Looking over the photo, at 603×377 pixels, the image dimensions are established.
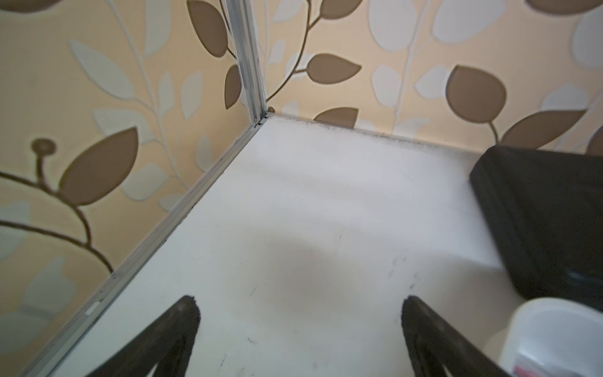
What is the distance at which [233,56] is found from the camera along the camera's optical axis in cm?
42.7

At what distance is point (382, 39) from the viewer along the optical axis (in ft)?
1.149

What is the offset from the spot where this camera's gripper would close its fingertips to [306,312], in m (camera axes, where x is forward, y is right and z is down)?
(0.134, 0.005, 0.077)

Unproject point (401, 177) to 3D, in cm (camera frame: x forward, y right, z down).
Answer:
(35.4, 17.0, -1.6)

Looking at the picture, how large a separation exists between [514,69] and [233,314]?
0.499m

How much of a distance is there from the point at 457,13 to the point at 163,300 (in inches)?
20.49

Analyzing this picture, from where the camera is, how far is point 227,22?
0.391 m

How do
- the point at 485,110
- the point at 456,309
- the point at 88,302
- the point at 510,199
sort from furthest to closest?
the point at 485,110 → the point at 88,302 → the point at 510,199 → the point at 456,309

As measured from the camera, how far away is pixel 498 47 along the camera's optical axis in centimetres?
30.5

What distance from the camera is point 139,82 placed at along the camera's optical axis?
0.278 metres

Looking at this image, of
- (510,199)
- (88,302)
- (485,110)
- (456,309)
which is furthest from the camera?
(485,110)

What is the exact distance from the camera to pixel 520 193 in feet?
0.806

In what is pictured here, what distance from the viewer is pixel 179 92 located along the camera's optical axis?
336mm

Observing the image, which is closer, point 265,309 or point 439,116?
point 265,309

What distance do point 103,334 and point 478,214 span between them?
0.483 metres

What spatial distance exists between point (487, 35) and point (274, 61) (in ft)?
1.174

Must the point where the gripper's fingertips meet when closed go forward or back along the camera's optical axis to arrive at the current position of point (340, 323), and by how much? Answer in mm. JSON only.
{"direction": "forward", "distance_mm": 126}

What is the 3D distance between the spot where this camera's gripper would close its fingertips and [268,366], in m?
0.156

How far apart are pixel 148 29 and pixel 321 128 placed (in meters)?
0.311

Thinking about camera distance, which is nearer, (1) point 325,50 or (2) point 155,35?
(2) point 155,35

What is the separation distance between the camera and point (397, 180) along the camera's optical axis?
35.1 cm

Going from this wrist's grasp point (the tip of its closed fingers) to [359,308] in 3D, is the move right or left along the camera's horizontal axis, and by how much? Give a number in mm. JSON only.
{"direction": "right", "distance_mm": 64}

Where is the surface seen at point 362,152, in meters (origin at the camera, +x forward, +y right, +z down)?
(0.399, 0.116, -0.062)

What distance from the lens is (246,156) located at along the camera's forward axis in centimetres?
40.4

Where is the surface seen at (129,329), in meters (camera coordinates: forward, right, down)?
(0.224, -0.183, 0.141)

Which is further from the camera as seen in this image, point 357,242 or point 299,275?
point 357,242

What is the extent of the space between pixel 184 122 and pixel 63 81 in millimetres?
150
